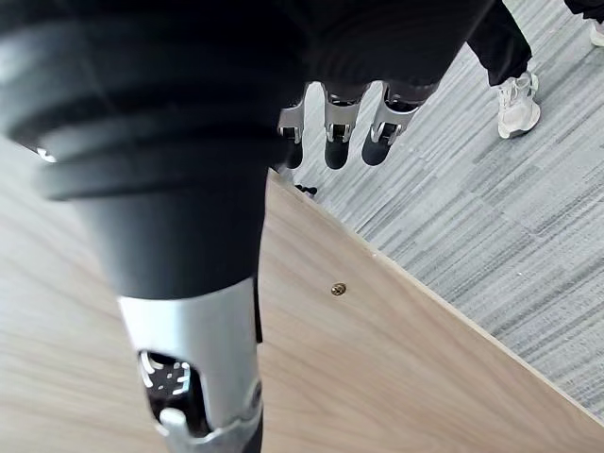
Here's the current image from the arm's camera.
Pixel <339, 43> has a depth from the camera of 2.7 inches.
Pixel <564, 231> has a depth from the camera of 27.8 inches.
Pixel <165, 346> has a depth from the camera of 2.4 inches.
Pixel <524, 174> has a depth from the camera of 32.6 inches.
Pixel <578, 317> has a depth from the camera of 25.1 inches.
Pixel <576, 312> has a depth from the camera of 25.3 inches.
